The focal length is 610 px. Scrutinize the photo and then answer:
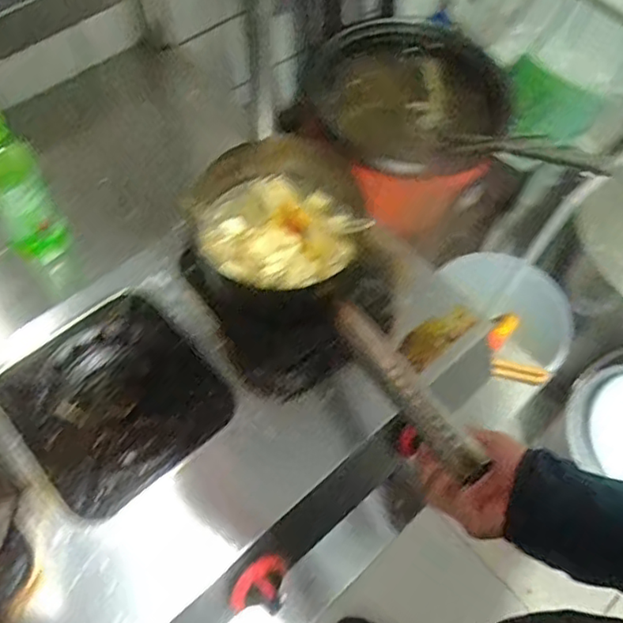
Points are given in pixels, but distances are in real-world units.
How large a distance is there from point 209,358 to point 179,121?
56.8 centimetres

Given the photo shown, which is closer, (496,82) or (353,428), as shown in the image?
(353,428)

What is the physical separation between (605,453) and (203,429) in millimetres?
1012

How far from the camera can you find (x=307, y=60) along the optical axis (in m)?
1.053

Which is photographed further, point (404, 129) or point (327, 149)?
point (327, 149)

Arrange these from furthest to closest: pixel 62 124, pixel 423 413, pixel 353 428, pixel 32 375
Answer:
pixel 62 124 > pixel 353 428 > pixel 32 375 > pixel 423 413

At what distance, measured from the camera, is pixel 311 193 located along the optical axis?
0.630 m

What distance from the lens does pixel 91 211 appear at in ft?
3.455

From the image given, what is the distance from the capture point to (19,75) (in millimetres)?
845

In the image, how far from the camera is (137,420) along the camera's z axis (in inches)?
22.18

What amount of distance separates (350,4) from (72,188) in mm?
567

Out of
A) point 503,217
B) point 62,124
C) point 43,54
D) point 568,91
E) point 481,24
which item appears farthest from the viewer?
point 503,217

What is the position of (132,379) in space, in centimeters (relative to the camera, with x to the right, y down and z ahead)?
(-17.0, 6.4, 57.6)

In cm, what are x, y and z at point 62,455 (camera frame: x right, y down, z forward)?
(-22.3, 13.0, 54.4)

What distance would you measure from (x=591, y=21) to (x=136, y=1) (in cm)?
94.8

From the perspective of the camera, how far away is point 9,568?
49.6 centimetres

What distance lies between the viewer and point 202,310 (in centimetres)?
60.6

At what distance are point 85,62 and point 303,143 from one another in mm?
399

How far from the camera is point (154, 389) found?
573mm

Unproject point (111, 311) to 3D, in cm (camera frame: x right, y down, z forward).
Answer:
(-20.0, 0.0, 60.6)

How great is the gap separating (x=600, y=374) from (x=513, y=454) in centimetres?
77.0

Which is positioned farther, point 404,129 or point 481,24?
point 481,24

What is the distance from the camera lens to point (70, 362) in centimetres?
58.1
